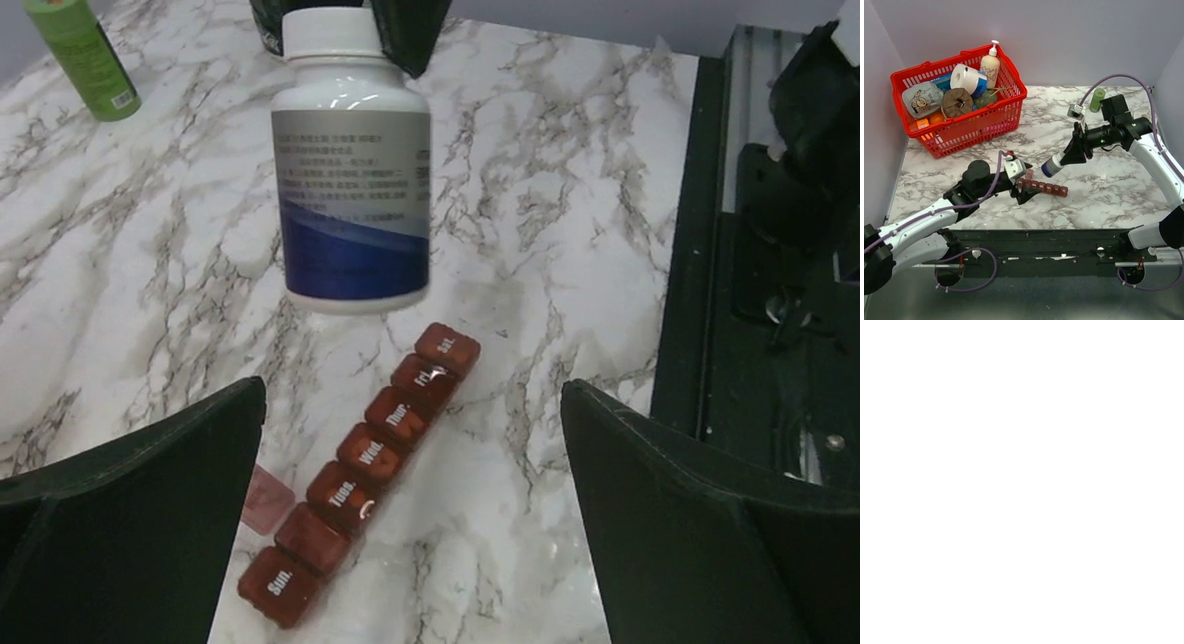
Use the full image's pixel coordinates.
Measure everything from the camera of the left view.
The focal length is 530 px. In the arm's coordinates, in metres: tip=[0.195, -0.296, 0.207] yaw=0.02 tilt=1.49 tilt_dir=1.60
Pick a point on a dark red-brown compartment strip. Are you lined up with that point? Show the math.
Dark red-brown compartment strip: pixel (364, 470)
Going straight down, the gripper lands at: (439, 550)
Error right in the image ~ -0.042 m
Error up in the image ~ 0.040 m
Image right, in the arm's axes = (cos(yaw), sin(yaw)) = (cos(0.02), sin(0.02)) = (1.000, 0.020)
Image up, in the arm's axes = (-sin(yaw), cos(yaw)) = (-0.020, 1.000)
Move = error right * image right + error up * image up = -0.042 * (1.000, 0.020) + 0.040 * (-0.020, 1.000) = (-0.043, 0.039) m
Goal = tip + move = (0.195, -0.296) + (-0.043, 0.039) = (0.152, -0.257) m
Length of the move = sqrt((-0.043)**2 + 0.039**2) = 0.058 m
Lined up (within 0.02 m)? 0.058 >= 0.02, so no
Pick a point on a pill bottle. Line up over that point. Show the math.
Pill bottle: pixel (352, 188)
Going straight down, the gripper lands at: (439, 550)
Error right in the image ~ -0.015 m
Error up in the image ~ 0.049 m
Image right, in the arm's axes = (cos(yaw), sin(yaw)) = (cos(0.02), sin(0.02)) = (1.000, 0.020)
Image up, in the arm's axes = (-sin(yaw), cos(yaw)) = (-0.020, 1.000)
Move = error right * image right + error up * image up = -0.015 * (1.000, 0.020) + 0.049 * (-0.020, 1.000) = (-0.016, 0.049) m
Goal = tip + move = (0.195, -0.296) + (-0.016, 0.049) = (0.179, -0.247) m
Length of the move = sqrt((-0.016)**2 + 0.049**2) = 0.052 m
Lined up to begin with (within 0.02 m)? 0.052 >= 0.02, so no
